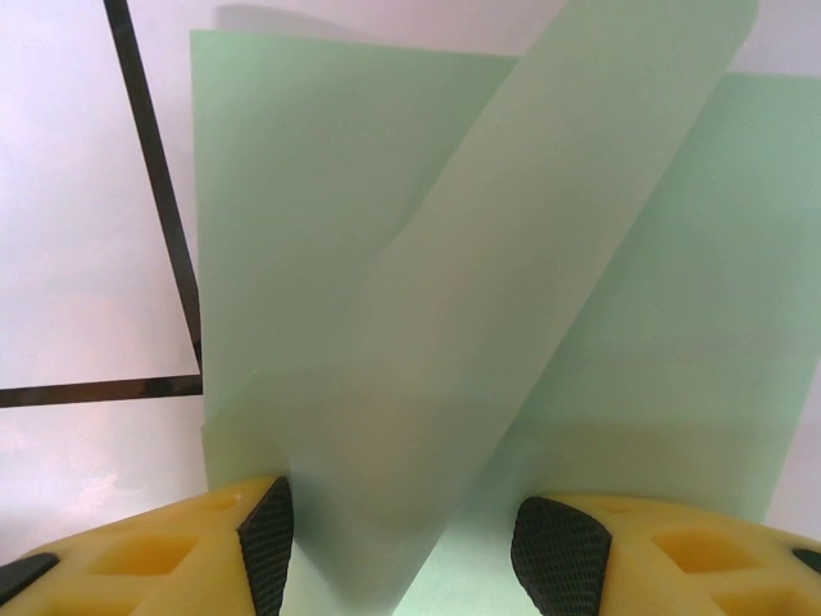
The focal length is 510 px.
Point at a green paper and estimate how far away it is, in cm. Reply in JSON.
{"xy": [671, 392], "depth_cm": 6.9}
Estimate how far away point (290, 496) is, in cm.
8.8
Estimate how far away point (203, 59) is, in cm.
6.7
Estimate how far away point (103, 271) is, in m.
0.079
